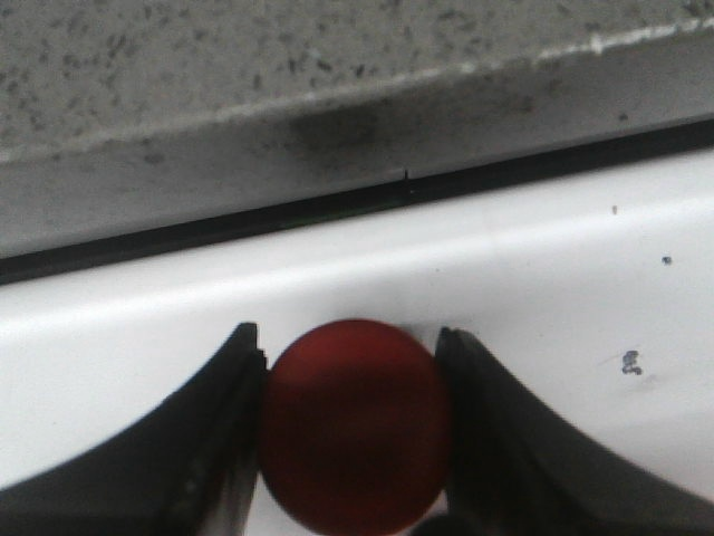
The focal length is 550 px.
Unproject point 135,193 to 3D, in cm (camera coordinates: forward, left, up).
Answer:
(12.6, 5.1, 1.1)

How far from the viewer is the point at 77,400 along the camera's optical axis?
0.606 ft

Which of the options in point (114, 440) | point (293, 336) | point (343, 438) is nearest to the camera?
point (114, 440)

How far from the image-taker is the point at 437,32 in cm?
10.0

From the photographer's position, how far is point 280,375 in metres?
0.107

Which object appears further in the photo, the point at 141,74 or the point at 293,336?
the point at 293,336

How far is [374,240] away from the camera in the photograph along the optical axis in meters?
0.191

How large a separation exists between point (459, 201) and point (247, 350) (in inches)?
4.28

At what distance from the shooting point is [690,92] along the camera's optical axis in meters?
0.124

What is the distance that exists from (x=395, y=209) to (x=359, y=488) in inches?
4.40

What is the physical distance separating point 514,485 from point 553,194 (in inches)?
5.11

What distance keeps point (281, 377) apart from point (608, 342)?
0.383ft

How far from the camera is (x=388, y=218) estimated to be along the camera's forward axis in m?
0.192

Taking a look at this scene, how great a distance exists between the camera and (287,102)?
99 millimetres

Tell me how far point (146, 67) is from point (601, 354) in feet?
0.500

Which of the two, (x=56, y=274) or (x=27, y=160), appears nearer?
(x=27, y=160)

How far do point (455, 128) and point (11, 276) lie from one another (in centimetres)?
16.8

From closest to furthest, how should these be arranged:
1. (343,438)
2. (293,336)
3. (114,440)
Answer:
(114,440)
(343,438)
(293,336)

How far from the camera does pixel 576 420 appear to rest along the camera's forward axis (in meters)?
0.169

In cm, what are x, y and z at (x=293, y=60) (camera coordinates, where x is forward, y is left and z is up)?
(10.0, 1.2, 3.3)

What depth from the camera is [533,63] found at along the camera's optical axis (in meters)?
0.099

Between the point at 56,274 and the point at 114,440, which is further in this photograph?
the point at 56,274

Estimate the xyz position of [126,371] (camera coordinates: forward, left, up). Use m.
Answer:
(0.186, 0.078, -0.043)
